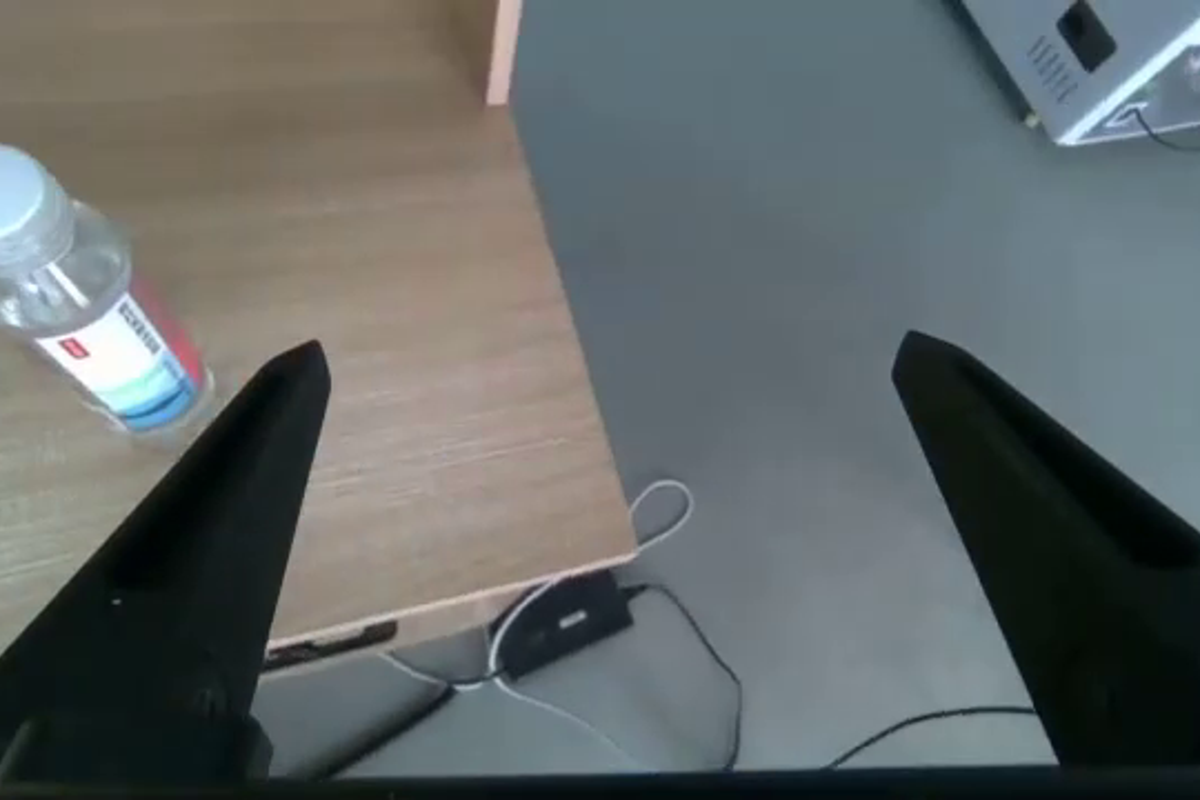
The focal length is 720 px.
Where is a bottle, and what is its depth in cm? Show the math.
Pixel: (43, 265)
Edge pixels: (26, 339), (117, 230)
Apparent size = √((117 - 26)² + (339 - 230)²) = 142 px
True size ≈ 5.2 cm
Distance from the camera = focal length × true size / apparent size = 720 × 5.2 / 142 = 26.4 cm
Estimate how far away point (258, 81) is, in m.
0.480
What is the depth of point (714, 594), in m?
1.153
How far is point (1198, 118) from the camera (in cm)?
164.8
